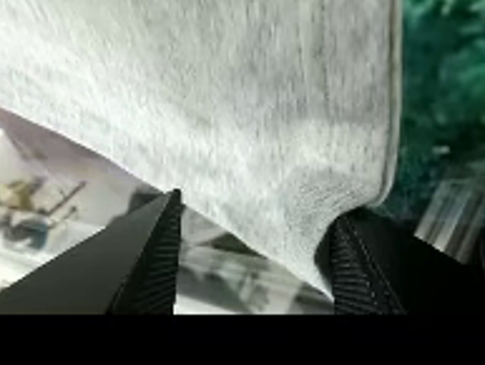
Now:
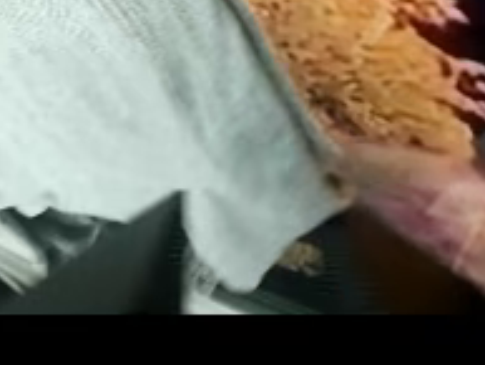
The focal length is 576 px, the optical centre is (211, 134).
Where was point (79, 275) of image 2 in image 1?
on the gripper
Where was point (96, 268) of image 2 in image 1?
on the gripper
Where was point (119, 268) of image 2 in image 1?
on the gripper
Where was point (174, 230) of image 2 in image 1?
on the gripper
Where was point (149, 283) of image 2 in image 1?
on the gripper
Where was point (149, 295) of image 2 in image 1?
on the gripper
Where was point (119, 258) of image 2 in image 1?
on the gripper
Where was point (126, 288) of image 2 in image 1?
on the gripper
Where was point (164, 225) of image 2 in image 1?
on the gripper
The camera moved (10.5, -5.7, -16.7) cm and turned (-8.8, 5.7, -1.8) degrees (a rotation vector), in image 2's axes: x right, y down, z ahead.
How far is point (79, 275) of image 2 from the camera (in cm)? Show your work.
In image 1: it moves with the camera, so can't triangulate
Depth ≈ 11.8 cm
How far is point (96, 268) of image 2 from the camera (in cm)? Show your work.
In image 1: it moves with the camera, so can't triangulate
Depth ≈ 12.1 cm
